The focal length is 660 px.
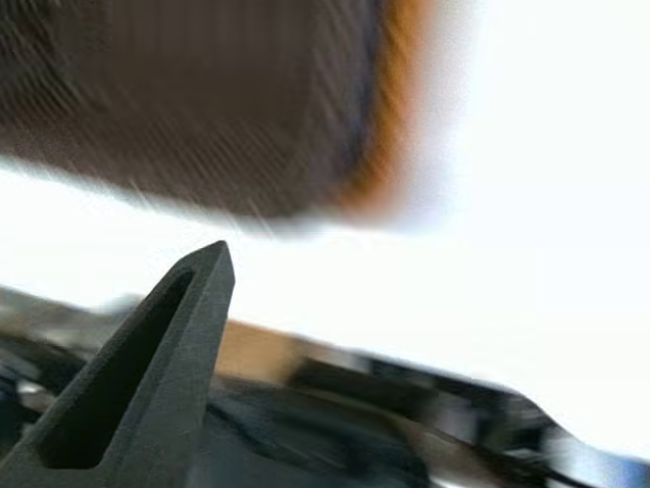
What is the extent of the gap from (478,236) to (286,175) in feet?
0.386

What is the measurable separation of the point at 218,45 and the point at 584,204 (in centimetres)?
25.2

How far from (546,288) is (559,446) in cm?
9.8

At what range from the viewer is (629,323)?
0.350 meters

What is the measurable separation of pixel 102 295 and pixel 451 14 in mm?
339

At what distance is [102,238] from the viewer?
0.528 m

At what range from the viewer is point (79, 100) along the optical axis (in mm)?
497

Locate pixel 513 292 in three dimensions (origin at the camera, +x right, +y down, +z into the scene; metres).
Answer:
(0.112, 0.028, 0.378)

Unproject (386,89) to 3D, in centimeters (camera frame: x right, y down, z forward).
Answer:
(3.5, -8.6, 37.2)

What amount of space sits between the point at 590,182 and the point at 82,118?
1.110ft

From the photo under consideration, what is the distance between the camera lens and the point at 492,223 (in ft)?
1.244

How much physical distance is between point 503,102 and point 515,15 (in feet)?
0.152

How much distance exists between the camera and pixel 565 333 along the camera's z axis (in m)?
0.366

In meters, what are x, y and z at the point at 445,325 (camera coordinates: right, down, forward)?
(0.075, 0.050, 0.402)

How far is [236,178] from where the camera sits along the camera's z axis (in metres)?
0.404

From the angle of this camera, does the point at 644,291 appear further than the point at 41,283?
No

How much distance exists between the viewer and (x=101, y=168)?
1.430 feet

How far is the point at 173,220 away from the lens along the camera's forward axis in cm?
49.2

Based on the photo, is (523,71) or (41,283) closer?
(523,71)

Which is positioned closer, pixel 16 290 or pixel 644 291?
pixel 644 291

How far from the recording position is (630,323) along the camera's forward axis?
1.146 feet
